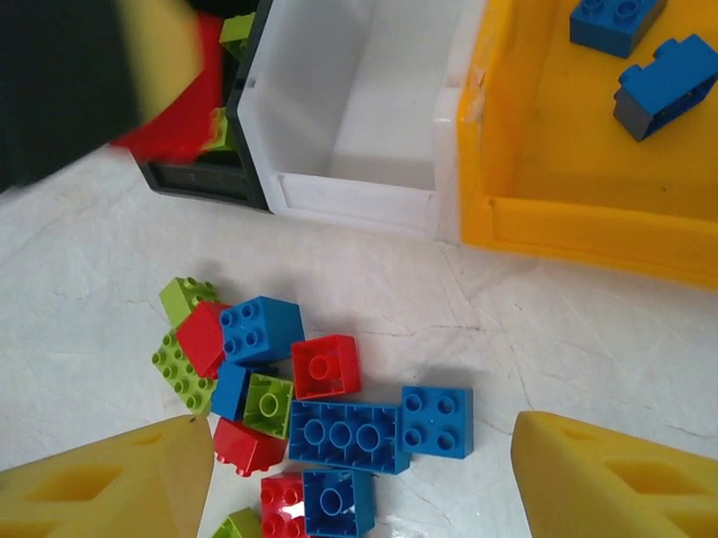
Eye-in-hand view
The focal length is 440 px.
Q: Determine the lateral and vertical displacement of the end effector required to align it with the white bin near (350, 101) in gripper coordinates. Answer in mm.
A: Move 5 mm to the left and 44 mm up.
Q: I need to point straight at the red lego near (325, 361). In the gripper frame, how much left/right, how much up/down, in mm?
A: The alignment correction needed for the red lego near (325, 361) in the gripper frame is 18 mm to the left and 82 mm down.
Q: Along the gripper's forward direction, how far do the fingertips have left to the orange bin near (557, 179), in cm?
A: Roughly 15.3 cm.
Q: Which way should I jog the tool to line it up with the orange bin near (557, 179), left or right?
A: My answer: right.
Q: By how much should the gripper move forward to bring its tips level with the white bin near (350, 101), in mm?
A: I'd say 247 mm.
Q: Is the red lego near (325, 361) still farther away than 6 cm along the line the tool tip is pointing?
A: yes
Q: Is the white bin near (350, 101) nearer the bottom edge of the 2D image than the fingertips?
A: No.
